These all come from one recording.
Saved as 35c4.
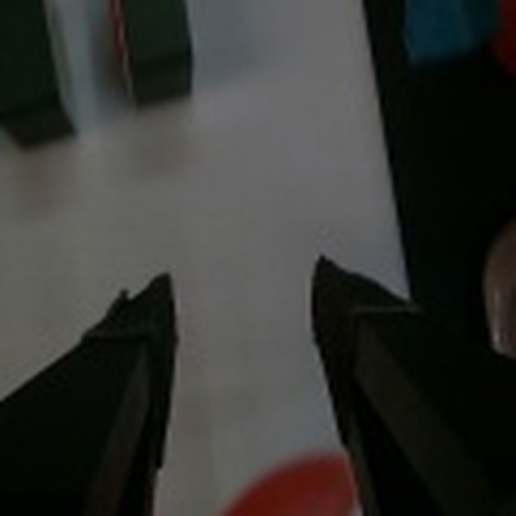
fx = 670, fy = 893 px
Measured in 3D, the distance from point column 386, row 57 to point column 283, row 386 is 9.5cm.
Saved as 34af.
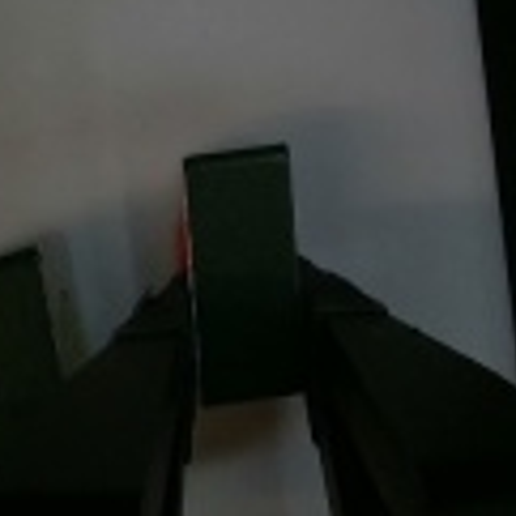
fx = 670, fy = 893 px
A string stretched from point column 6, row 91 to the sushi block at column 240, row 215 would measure 6.9cm.
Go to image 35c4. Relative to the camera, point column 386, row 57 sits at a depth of 24.2cm.
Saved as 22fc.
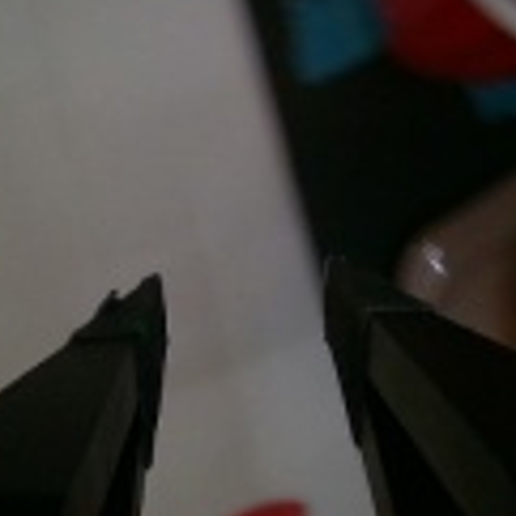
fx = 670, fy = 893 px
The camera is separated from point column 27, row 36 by 22.2cm.
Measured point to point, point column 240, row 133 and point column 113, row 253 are 5.3cm apart.
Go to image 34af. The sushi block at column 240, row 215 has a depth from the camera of 12.2cm.
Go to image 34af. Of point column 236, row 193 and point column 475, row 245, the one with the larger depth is point column 475, row 245.
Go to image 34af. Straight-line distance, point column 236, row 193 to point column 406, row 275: 6.4cm.
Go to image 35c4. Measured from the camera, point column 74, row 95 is 23.0cm away.
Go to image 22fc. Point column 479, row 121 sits 23.8cm from the camera.
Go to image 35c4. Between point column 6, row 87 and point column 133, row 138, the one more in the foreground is point column 6, row 87.
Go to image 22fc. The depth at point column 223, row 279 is 22.9cm.
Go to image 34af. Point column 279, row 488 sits 16.8cm from the camera.
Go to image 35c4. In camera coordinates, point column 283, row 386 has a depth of 23.1cm.
